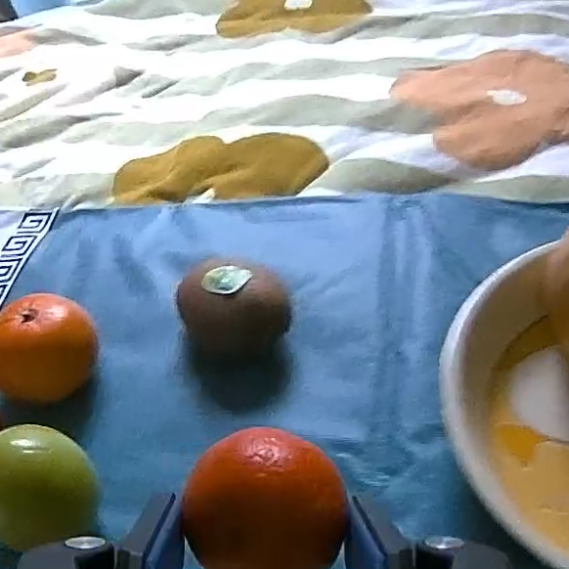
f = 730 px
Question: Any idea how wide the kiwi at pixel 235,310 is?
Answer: Approximately 2.2 in.

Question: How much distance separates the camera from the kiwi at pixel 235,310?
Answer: Approximately 13.5 in.

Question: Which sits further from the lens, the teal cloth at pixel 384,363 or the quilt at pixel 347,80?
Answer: The quilt.

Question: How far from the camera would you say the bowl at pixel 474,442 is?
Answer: Approximately 10.7 in.

